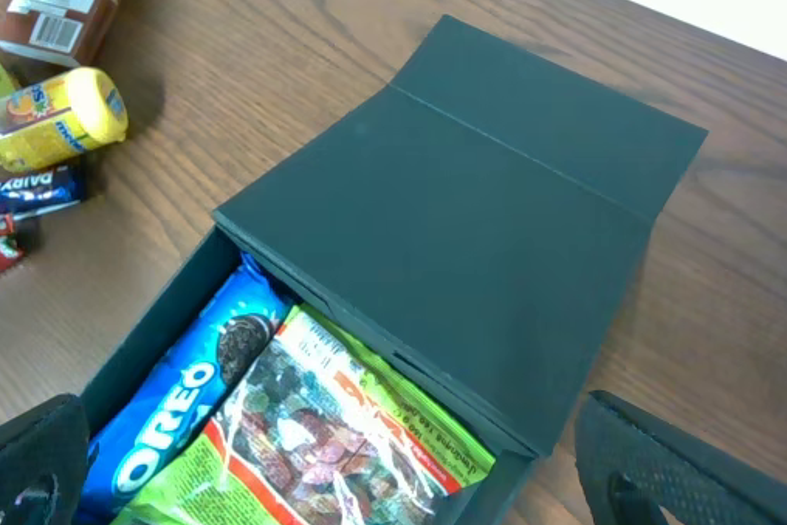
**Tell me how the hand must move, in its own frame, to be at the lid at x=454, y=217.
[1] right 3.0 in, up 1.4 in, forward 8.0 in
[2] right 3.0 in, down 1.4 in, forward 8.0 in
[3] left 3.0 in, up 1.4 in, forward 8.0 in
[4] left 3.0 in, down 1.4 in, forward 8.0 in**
2

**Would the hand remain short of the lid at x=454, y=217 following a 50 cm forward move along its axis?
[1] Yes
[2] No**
2

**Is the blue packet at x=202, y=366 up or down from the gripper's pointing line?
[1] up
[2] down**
2

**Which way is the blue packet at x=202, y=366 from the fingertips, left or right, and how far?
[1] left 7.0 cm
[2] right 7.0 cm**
1

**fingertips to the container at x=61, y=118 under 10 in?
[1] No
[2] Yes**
1

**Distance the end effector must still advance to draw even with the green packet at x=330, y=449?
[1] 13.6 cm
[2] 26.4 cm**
1

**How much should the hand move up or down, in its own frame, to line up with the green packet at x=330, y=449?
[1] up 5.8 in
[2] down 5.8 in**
2

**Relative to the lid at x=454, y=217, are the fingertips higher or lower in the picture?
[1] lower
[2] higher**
1

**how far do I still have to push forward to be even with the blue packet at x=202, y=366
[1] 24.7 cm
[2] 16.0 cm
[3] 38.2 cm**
2

